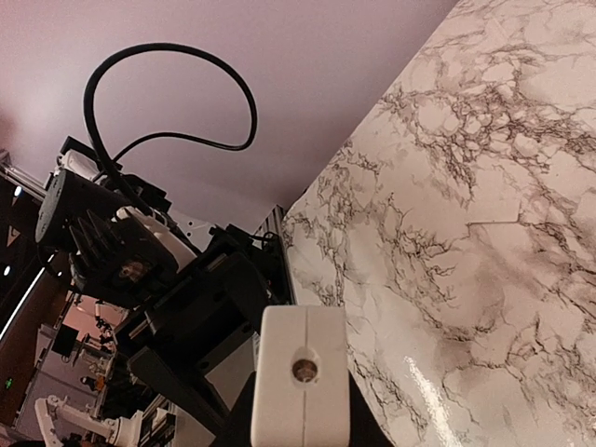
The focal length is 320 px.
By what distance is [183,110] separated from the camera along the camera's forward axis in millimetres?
637

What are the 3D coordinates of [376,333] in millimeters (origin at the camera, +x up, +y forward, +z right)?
(-124, 332, 95)

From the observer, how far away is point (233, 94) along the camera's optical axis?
2.076 feet

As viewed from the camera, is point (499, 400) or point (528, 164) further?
point (528, 164)

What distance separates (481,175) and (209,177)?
579 mm

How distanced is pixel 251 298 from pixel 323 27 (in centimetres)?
61.2

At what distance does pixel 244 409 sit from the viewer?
0.240 ft

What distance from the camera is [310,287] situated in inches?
19.31

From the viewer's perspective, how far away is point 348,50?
609mm

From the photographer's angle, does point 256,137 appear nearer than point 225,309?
No

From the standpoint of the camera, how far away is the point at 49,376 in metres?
2.514

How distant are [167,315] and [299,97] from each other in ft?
1.917

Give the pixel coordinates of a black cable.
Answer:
(158,47)

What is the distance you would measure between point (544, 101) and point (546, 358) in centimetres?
26.7

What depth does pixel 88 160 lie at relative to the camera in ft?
1.217

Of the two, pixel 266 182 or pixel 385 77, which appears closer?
pixel 385 77

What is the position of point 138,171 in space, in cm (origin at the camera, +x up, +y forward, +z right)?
(11.6, 69.4, -35.9)

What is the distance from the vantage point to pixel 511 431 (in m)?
0.161
